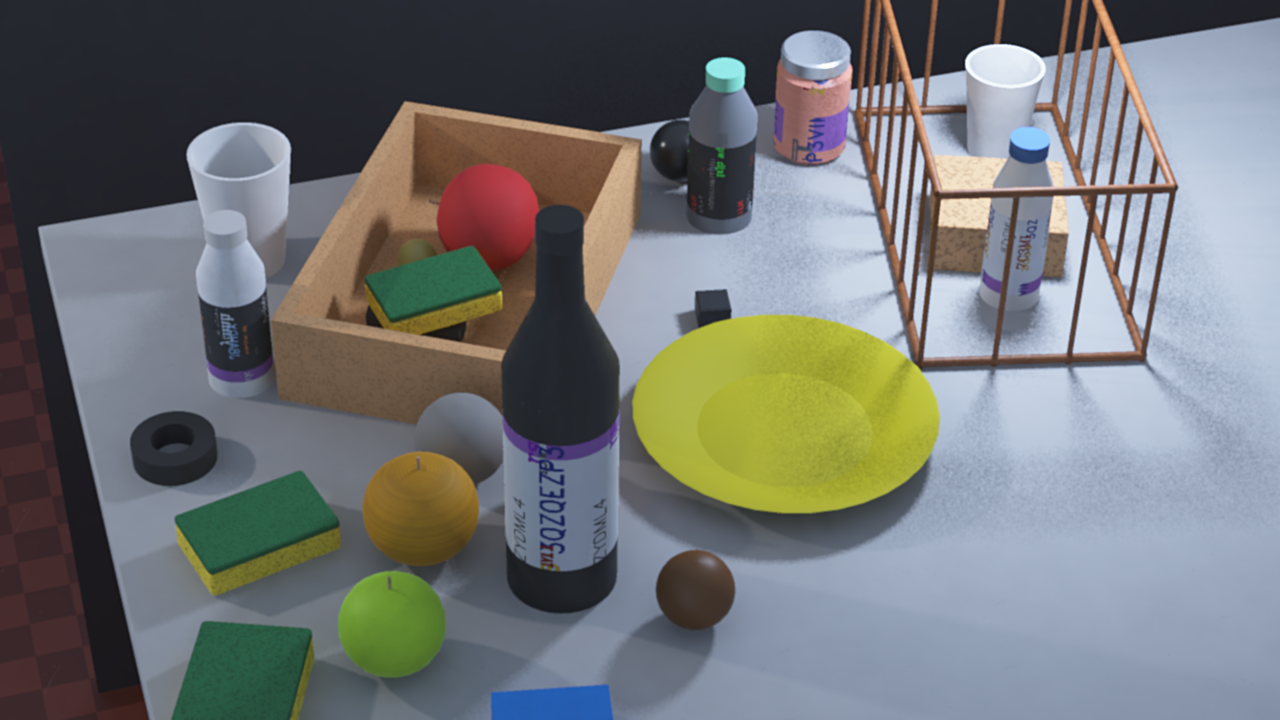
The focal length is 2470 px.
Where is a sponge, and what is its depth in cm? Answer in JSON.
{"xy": [257, 532], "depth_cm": 168.9}
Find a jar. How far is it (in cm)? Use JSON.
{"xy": [812, 97], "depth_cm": 204.0}
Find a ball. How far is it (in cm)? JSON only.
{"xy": [463, 433], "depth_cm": 172.4}
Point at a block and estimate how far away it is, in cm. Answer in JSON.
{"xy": [712, 306], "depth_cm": 190.4}
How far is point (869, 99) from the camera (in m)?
2.08
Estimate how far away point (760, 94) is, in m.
2.60
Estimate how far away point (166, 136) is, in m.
2.40
